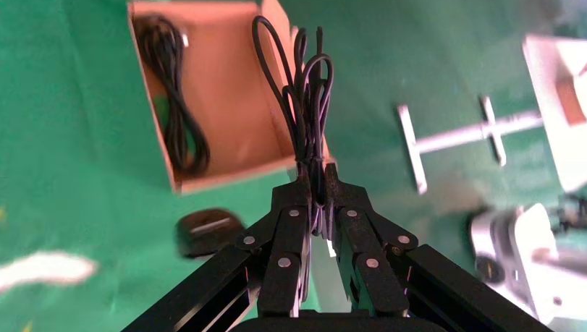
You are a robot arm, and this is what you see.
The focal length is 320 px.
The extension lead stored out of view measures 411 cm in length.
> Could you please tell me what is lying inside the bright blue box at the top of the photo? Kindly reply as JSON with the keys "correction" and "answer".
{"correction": "The box is orange, not bright blue.", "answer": "A bundled dark cable is lying inside it."}
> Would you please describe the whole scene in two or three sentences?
A black gripper holds a bundle of dark cable above a green surface. Beneath it are an open container with another coiled cable inside and a small dark object that looks like a computer mouse. To the right there are a pale H-shaped piece, part of a light-coloured container and some blurry white equipment.
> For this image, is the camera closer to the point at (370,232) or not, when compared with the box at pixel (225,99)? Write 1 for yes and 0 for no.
1
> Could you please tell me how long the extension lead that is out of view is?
The extension lead is 411 cm long.
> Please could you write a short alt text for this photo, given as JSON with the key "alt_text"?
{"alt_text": "A black robotic gripper holding a bundled dark cable over a green work surface with an open box and other items."}
